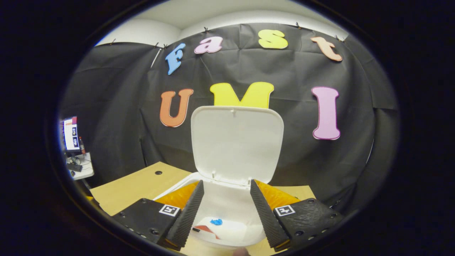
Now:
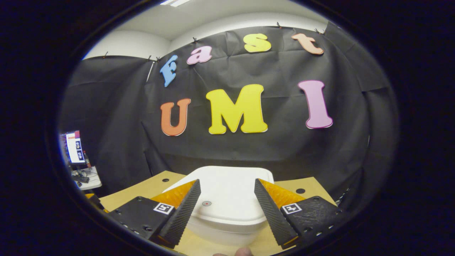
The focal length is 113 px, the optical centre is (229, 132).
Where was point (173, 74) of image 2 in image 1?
[178, 63]
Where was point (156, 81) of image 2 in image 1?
[160, 69]
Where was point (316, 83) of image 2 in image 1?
[330, 91]
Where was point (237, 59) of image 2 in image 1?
[249, 53]
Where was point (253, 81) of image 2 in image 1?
[264, 79]
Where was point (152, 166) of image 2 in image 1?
[147, 156]
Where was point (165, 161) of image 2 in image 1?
[160, 152]
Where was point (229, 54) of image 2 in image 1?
[241, 47]
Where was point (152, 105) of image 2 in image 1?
[152, 93]
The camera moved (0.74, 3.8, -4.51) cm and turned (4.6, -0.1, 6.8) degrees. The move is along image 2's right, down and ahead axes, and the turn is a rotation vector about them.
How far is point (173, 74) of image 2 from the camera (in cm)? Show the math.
Same point in image 1: (178, 63)
Lens distortion: too large to triangulate
Depth ≈ 77.5 cm
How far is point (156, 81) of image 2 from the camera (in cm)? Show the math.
Same point in image 1: (160, 69)
Lens distortion: too large to triangulate
Depth ≈ 85.1 cm
